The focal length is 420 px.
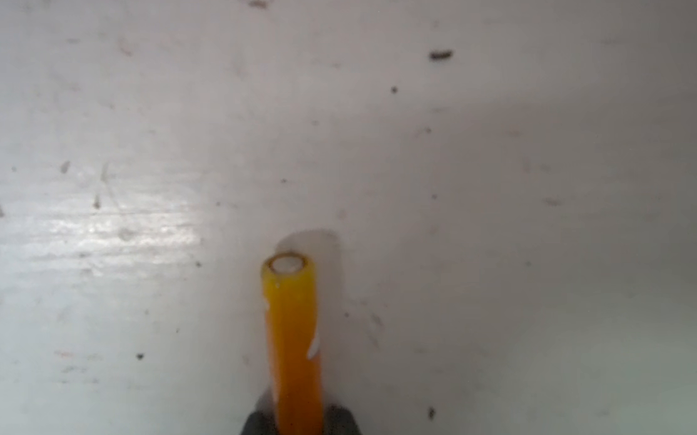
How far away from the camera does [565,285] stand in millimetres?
87

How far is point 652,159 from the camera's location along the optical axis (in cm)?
7.9

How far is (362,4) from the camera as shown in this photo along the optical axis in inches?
2.53

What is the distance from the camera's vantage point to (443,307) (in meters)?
0.087

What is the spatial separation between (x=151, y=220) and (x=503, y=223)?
0.064 metres

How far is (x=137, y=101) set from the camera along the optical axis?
6.5cm

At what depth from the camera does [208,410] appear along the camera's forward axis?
91mm

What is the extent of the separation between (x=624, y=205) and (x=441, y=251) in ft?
0.107

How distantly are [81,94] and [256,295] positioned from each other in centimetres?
4.6

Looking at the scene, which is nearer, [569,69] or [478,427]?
[569,69]

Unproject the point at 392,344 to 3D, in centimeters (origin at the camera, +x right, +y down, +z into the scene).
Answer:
(0.8, 2.4, 8.9)

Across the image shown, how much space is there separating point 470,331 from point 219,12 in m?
0.073

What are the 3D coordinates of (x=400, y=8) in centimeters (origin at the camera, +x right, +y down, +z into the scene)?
(0.8, -3.1, 6.5)

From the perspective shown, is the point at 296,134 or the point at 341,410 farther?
the point at 341,410

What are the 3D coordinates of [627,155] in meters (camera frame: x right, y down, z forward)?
(0.047, -0.010, 0.078)

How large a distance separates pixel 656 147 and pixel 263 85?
0.220 feet

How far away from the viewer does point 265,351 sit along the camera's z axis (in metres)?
0.087

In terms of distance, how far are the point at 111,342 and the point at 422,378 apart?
0.212 feet

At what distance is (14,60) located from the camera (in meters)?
0.061

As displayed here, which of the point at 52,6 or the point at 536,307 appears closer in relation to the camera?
the point at 52,6

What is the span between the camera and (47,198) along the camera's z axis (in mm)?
70
